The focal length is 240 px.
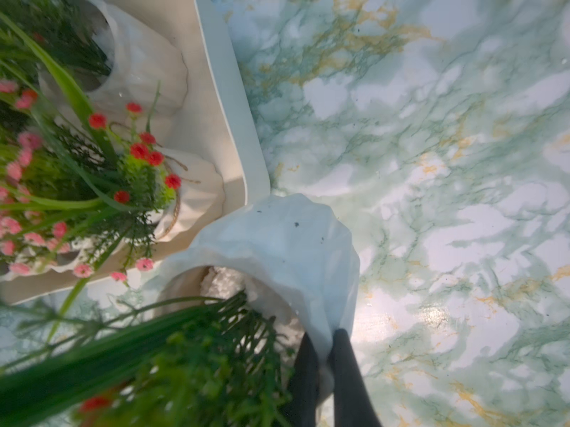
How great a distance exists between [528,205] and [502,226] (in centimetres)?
3.0

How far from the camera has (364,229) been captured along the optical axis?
0.836ft

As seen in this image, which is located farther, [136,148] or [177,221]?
[177,221]

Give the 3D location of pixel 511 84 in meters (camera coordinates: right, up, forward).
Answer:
(0.216, 0.115, 0.201)

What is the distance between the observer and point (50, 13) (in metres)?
0.193

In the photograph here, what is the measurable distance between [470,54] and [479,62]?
0.037 feet

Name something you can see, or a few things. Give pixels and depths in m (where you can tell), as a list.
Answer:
- white ribbed gypsophila pot (285, 240)
- cream plastic storage box (234, 122): 0.211 m

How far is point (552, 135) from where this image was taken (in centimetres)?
19.6

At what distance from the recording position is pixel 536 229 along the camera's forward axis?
20.8cm

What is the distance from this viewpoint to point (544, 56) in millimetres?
191

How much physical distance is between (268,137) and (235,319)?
21.0 centimetres

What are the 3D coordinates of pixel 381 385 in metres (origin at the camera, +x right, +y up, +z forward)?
(0.112, -0.186, 0.268)

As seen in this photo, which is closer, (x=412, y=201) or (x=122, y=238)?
(x=122, y=238)

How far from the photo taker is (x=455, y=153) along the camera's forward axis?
0.222m

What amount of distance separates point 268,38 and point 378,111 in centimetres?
14.1

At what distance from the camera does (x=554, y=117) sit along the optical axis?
19.4cm

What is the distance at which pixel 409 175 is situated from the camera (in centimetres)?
23.6
